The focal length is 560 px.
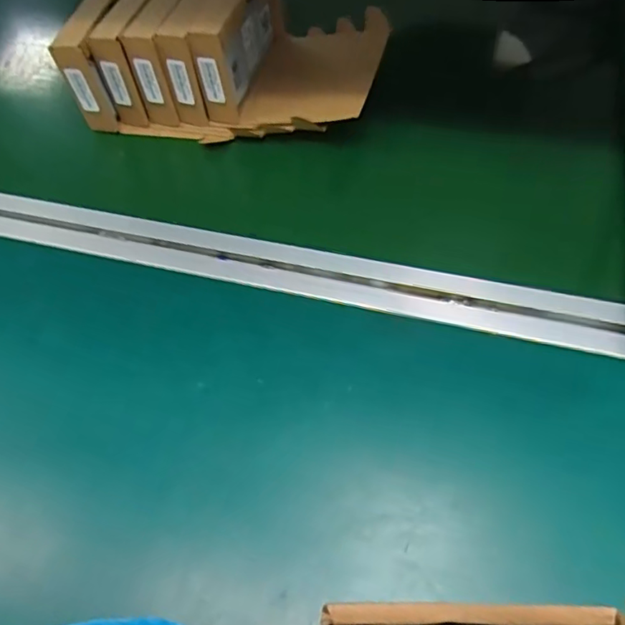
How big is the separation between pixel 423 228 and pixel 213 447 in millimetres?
559

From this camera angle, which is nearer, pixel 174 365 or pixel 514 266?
pixel 174 365

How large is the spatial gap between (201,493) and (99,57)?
0.331 metres

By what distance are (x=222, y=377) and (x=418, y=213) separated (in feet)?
1.735

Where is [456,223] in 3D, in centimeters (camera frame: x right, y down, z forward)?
(20.4, -12.6, 80.2)

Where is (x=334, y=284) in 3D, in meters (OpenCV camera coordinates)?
(0.015, -0.020, 0.390)

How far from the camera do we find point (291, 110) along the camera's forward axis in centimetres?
46.9

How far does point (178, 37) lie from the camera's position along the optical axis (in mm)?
408

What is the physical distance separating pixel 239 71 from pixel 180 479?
0.316 metres

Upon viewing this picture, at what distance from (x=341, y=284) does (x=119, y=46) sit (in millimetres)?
245

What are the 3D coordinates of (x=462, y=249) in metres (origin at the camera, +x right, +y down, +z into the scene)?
(0.215, -0.090, 0.812)

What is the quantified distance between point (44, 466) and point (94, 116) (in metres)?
0.284

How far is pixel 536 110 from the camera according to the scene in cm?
72.5

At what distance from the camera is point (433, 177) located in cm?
78.3

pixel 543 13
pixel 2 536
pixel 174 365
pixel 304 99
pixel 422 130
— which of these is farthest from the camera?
pixel 422 130

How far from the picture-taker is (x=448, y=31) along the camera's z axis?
2.278ft

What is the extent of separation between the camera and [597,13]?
65.0 centimetres

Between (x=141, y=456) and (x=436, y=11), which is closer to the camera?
(x=141, y=456)

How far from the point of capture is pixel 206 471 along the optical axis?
32.7 centimetres

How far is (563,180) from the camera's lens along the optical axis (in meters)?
0.745

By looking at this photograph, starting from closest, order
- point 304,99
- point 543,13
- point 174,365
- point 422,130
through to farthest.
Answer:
point 174,365, point 304,99, point 543,13, point 422,130

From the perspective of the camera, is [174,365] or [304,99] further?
[304,99]

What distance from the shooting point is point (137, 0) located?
0.441m
